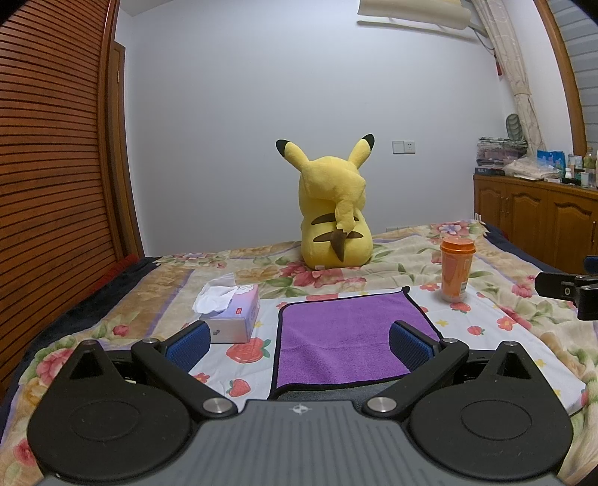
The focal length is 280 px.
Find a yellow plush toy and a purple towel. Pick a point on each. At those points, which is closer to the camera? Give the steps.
Yellow plush toy: pixel (337, 237), depth ≈ 80.1 cm
Purple towel: pixel (335, 341), depth ≈ 45.9 cm
Compare the depths: 45.9 < 80.1
Closer to the camera: purple towel
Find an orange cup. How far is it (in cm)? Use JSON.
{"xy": [458, 250], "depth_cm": 50.3}
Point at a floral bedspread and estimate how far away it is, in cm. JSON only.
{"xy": [156, 307], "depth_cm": 64.0}
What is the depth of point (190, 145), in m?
1.660
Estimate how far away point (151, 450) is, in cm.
3.9
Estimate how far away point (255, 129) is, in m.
1.652
